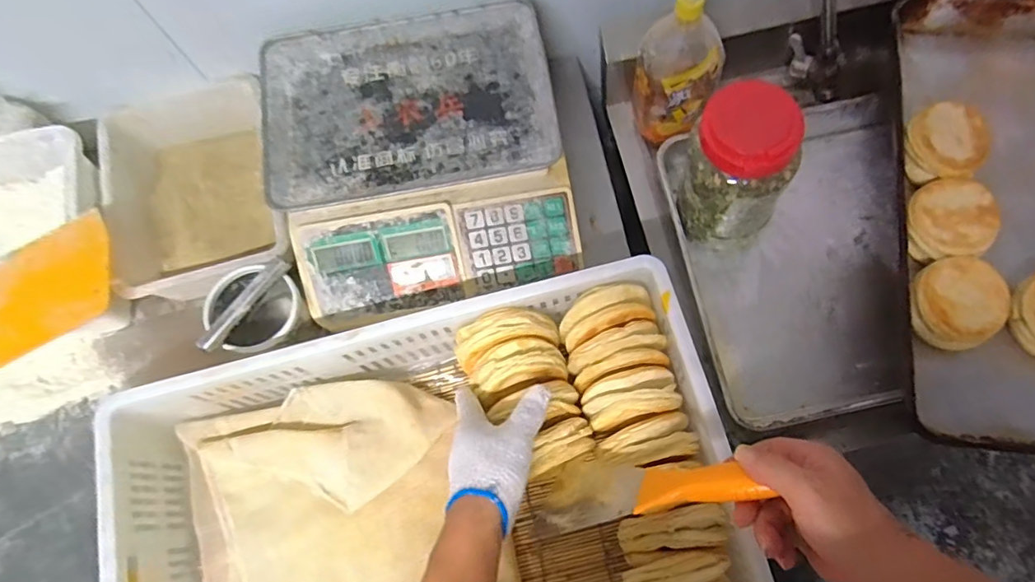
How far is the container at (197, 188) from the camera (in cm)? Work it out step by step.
Edge pixels: (186, 92), (186, 301)
Physical size ≈ 26.4 cm
Size in pixels = 301 - 92 = 209 px
Focal length ≈ 540 px
Depth = focal length * physical size / size in pixels = 540 * 26.4 / 209 = 68.2 cm
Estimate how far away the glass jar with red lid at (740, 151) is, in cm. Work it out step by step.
Edge pixels: (758, 78), (722, 243)
Physical size ≈ 19.8 cm
Size in pixels = sqrt((758 - 722)^2 + (243 - 78)^2) = 169 px
Depth = focal length * physical size / size in pixels = 540 * 19.8 / 169 = 63.3 cm
